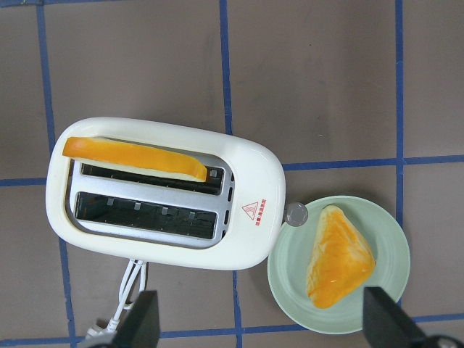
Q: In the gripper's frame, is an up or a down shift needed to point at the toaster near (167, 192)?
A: up
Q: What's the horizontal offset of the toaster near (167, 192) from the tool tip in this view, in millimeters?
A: left: 74 mm
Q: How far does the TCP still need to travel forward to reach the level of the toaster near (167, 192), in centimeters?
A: 16 cm
